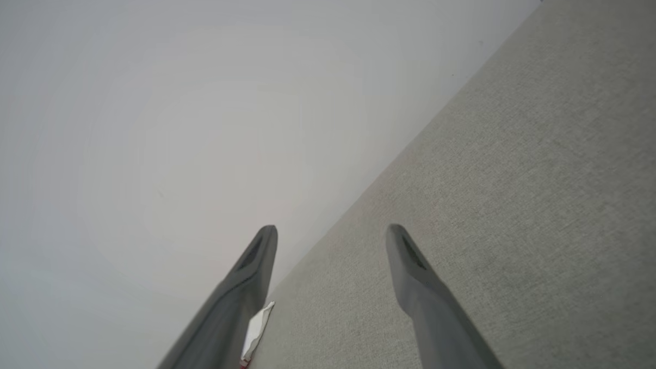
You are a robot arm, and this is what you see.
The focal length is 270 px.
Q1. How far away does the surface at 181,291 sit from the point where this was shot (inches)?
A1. Its depth is about 32.9 in.

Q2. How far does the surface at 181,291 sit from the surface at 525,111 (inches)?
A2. Best guess: 37.8 in.

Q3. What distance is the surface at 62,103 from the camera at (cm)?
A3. It's 56.3 cm away.

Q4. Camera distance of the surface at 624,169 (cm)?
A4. It's about 14.8 cm away.

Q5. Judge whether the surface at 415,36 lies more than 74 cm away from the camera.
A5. no

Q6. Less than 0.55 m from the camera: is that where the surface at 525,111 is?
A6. yes

